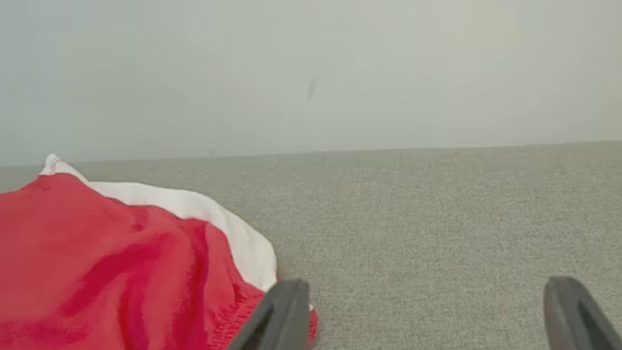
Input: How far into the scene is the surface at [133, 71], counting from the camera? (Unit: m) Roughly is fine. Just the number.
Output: 0.64
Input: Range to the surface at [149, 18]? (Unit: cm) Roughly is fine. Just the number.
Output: 61
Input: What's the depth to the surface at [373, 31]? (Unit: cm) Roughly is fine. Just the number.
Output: 58
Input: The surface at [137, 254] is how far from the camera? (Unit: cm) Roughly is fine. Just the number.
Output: 33
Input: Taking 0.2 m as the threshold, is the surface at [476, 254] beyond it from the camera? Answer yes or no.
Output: yes
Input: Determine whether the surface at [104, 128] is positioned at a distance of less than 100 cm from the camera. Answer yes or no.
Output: yes
